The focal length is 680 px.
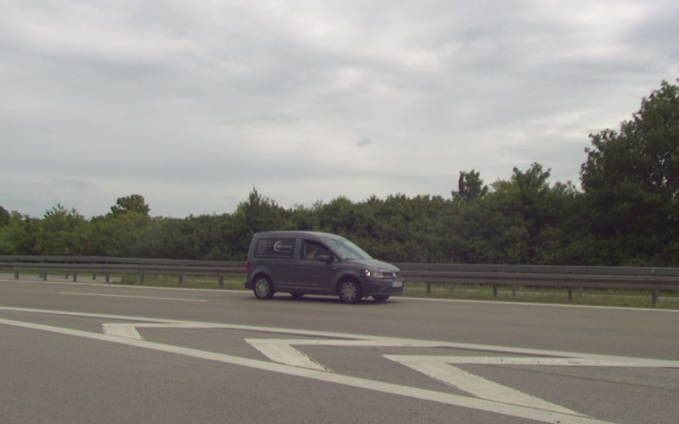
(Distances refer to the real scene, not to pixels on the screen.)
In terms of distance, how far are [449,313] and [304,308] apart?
3356 mm

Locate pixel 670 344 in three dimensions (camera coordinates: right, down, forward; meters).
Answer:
(4.61, 1.79, 9.35)

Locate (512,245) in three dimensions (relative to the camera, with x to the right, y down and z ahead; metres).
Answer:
(9.73, 1.87, 38.01)

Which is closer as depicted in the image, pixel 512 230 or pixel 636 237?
pixel 636 237

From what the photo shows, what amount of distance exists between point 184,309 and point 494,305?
7399 mm

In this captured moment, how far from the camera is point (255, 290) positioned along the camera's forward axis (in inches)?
704

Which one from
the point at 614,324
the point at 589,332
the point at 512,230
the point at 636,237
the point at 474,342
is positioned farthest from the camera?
the point at 512,230

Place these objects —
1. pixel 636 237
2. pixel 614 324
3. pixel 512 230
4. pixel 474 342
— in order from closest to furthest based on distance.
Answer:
pixel 474 342
pixel 614 324
pixel 636 237
pixel 512 230

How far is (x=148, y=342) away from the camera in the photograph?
10.0 m

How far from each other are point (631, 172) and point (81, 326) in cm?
3113

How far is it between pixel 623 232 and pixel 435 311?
24.5 metres

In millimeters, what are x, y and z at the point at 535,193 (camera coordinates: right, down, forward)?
(11747, -1060, 40555)

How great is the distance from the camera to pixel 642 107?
36632 mm

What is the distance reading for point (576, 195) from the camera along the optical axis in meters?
39.1

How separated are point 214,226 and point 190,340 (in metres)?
42.2

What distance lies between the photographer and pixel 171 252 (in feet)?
165

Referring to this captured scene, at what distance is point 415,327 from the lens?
456 inches

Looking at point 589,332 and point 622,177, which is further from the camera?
point 622,177

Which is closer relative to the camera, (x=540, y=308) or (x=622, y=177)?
(x=540, y=308)

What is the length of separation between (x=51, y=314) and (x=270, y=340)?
670 cm

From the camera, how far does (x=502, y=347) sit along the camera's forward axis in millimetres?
9269

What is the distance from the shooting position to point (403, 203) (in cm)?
4579

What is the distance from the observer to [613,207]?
35029 millimetres
